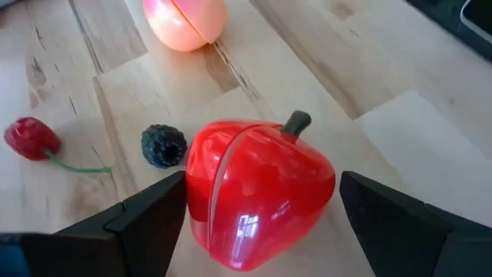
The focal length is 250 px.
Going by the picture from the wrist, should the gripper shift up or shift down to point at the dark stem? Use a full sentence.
For the fingers to point right at the dark stem, the wrist-cam view says move up.
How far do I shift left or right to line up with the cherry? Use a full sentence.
The left/right gap between the gripper fingers and the cherry measures 13.2cm to the left.
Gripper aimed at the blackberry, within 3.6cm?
No
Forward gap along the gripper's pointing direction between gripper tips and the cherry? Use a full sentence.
For the fingertips to be even with the cherry, the arm must advance 3.3cm.
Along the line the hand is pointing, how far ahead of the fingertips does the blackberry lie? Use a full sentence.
Measured along the approach axis, the fingertips are short of the blackberry by 2.3cm.
